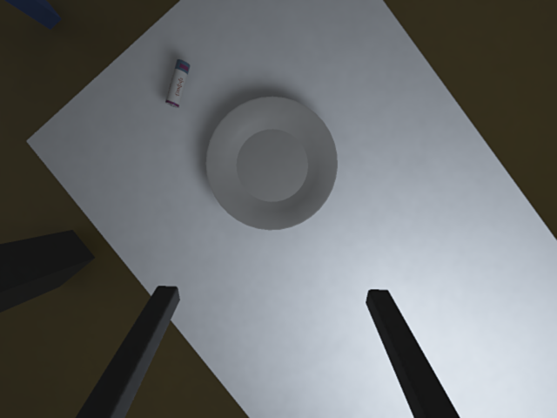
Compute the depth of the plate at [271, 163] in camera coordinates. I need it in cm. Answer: 42.3 cm.
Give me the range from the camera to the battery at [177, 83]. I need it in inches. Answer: It's about 15.9 in away.
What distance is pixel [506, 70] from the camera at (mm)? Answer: About 1233 mm.
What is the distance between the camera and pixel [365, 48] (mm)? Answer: Somewhere near 403 mm.
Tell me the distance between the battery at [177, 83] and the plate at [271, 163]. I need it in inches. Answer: roughly 7.7 in
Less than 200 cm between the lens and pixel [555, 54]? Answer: yep
